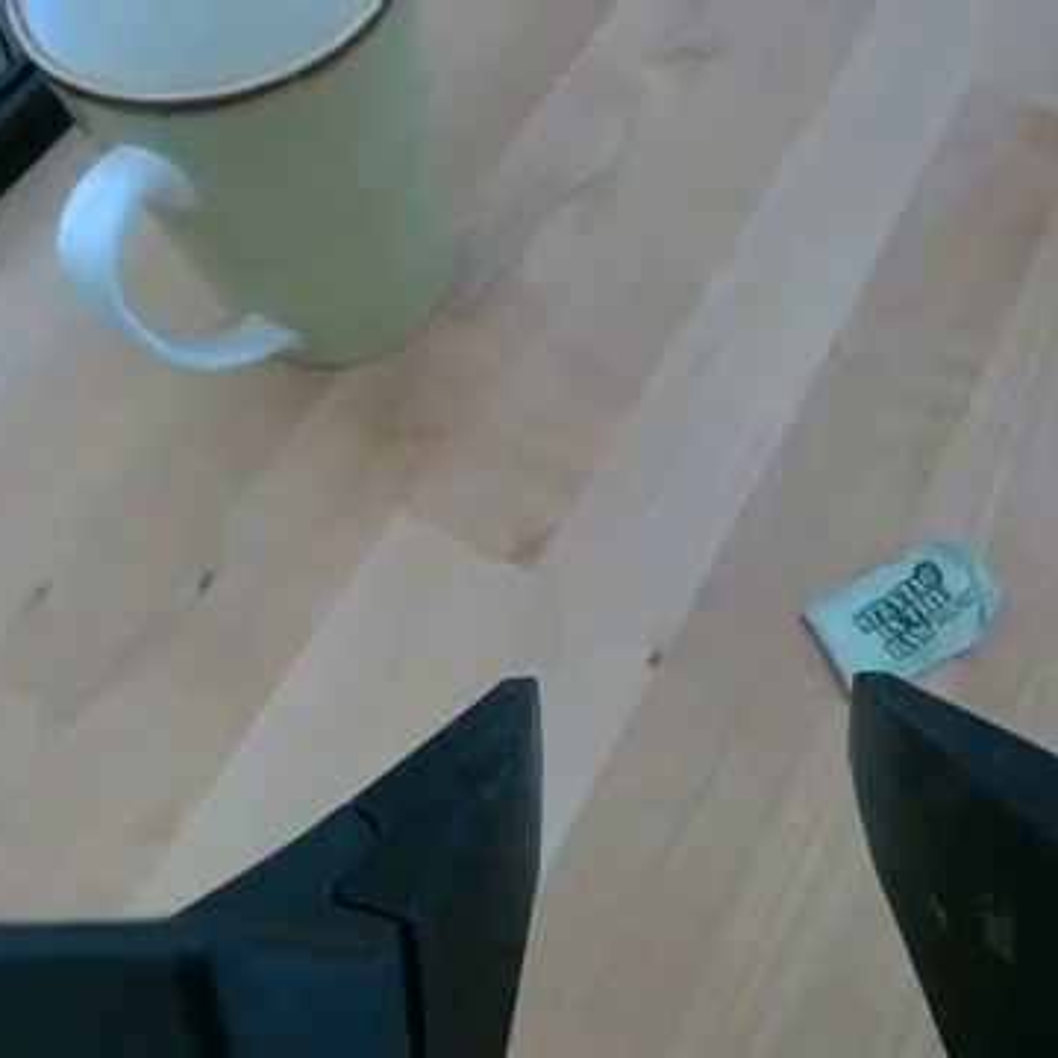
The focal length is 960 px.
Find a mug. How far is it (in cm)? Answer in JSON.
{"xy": [251, 101], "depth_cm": 21.5}
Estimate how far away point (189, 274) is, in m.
0.346
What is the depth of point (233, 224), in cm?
25.1
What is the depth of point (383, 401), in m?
0.323
